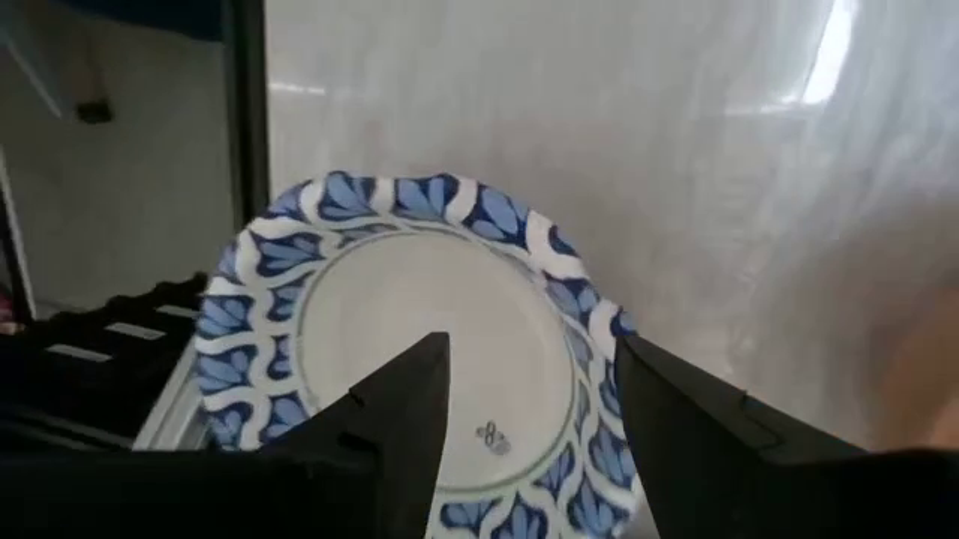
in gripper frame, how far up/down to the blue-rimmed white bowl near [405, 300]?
Down 22mm
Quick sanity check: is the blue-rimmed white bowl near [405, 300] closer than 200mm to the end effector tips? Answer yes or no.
Yes
